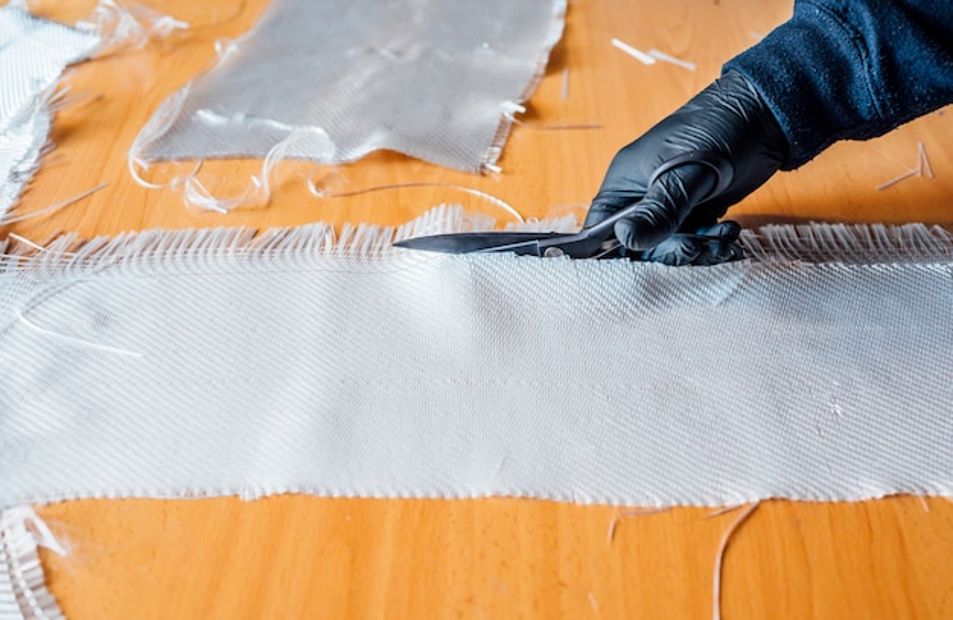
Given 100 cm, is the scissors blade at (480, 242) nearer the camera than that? yes
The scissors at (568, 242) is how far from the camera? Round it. 71 cm
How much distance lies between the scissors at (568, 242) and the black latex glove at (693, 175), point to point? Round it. 8 cm
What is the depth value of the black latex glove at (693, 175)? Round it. 70 cm
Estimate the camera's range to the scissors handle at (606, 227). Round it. 70 cm
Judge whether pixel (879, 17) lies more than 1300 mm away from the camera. no
